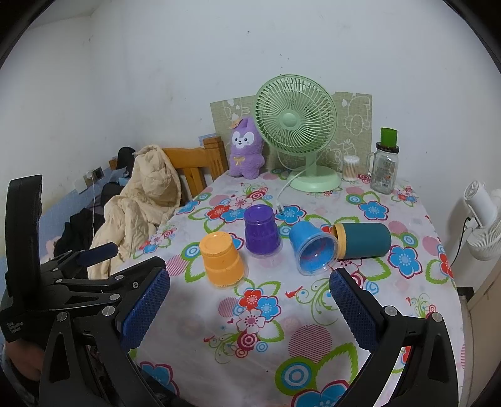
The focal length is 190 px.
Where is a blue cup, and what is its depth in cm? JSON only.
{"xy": [308, 242], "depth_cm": 26.9}
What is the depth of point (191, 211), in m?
0.54
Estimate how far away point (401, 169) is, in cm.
50.8
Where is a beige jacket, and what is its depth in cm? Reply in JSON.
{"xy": [150, 198], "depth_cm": 78.9}
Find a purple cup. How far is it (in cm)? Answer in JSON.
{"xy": [263, 240], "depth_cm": 33.7}
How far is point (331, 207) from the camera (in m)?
0.45
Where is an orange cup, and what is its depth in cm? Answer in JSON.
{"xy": [225, 267], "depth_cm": 28.6}
